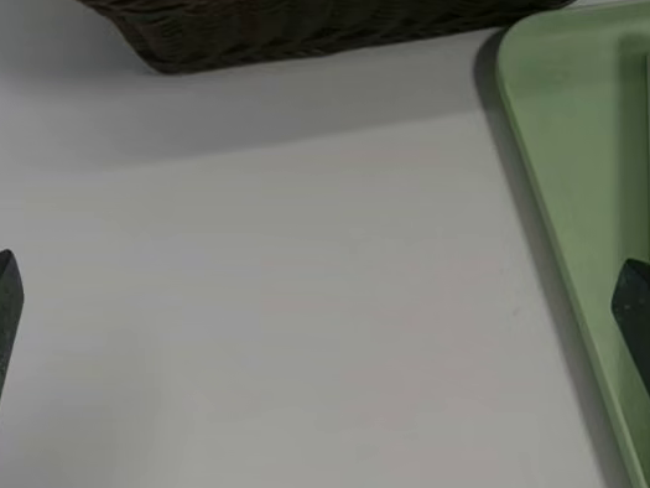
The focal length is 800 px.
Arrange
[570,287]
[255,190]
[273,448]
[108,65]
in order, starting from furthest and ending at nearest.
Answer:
[108,65] > [255,190] > [570,287] > [273,448]

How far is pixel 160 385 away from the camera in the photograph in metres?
0.338

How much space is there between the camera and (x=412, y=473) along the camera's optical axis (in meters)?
0.327

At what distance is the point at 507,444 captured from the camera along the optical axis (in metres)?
0.335

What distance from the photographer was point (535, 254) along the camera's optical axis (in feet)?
1.235

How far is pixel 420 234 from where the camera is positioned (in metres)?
0.377

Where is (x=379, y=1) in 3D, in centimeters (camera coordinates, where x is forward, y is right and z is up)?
(37.5, 2.4, 10.9)

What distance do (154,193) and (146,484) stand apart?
13.8 centimetres

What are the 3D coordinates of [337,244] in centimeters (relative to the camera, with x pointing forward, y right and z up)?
(37.3, 0.5, -0.1)

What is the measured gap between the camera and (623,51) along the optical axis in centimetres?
42.9

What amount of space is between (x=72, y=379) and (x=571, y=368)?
0.711 feet

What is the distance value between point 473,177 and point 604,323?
0.091 meters

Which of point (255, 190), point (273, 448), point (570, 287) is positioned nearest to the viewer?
point (273, 448)

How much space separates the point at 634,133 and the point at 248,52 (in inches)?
7.58

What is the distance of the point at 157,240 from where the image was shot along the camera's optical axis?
36.9 cm

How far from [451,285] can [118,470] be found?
0.167 metres

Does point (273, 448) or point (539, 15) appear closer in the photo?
point (273, 448)

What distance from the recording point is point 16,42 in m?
0.418

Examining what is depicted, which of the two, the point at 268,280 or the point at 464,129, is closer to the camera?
the point at 268,280

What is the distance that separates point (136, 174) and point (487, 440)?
8.00 inches

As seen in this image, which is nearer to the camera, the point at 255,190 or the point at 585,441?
the point at 585,441

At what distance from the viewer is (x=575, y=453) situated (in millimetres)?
335

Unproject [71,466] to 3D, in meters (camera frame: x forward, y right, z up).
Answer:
(0.319, -0.106, -0.093)
